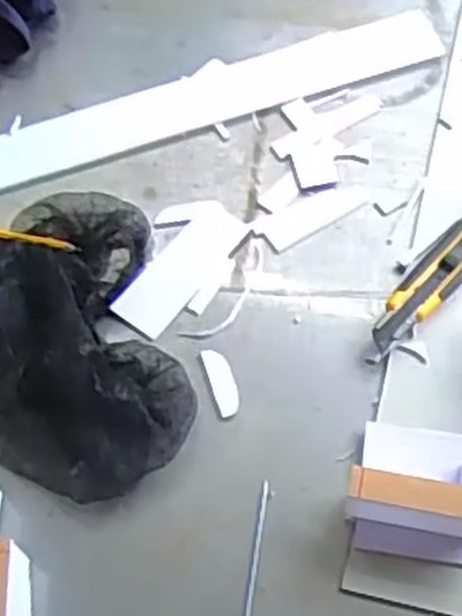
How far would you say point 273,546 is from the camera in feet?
1.74

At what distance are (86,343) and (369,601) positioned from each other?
0.23 meters

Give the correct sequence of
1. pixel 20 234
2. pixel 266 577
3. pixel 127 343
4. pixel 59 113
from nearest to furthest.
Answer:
pixel 266 577
pixel 127 343
pixel 20 234
pixel 59 113

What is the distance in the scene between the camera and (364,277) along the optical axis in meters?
0.63

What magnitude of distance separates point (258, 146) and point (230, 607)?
35.0cm

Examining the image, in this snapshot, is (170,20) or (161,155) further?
(170,20)

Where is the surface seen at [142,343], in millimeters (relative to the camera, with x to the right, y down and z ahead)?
(-58, 24, 589)

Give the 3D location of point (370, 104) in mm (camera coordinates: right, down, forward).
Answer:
(111, -160, 703)

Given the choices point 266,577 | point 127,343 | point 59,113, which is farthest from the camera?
point 59,113

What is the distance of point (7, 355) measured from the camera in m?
0.58

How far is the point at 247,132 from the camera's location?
0.70 metres

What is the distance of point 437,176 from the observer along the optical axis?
26.07 inches

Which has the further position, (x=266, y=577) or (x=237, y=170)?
(x=237, y=170)

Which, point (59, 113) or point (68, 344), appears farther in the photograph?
point (59, 113)

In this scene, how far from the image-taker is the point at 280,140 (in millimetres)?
687

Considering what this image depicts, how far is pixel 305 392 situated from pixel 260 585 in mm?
131

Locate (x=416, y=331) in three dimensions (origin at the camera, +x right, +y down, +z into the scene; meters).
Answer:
(0.126, 0.016, 0.596)

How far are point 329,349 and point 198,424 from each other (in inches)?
4.11

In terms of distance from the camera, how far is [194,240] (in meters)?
0.65

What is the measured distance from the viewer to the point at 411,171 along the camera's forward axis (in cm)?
66.8

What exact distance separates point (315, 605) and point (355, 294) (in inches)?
8.58

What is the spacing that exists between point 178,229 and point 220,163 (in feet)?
0.22

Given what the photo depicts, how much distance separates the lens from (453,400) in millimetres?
569
